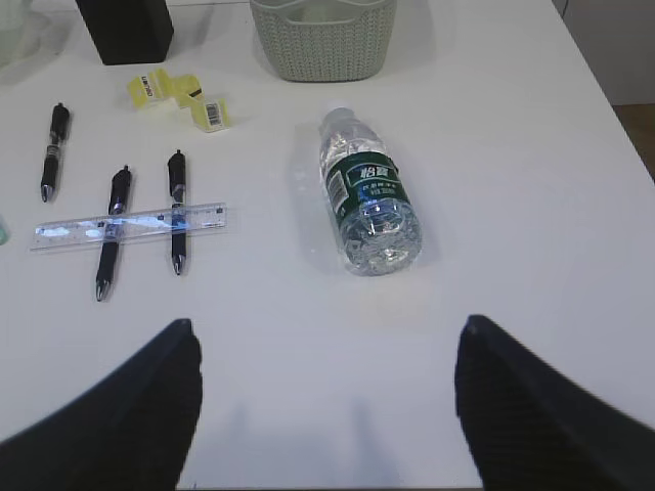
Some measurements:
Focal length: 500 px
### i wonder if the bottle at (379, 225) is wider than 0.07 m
no

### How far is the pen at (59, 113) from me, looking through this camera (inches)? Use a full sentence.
In camera coordinates, the pen at (59, 113) has a depth of 21.0 in.

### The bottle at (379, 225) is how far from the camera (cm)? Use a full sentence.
In camera coordinates, the bottle at (379, 225) has a depth of 35.6 cm.

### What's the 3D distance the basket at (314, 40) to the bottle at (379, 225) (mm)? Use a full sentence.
The real-world distance between the basket at (314, 40) and the bottle at (379, 225) is approximately 241 mm.

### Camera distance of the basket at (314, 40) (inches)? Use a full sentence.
The camera is separated from the basket at (314, 40) by 19.8 in.

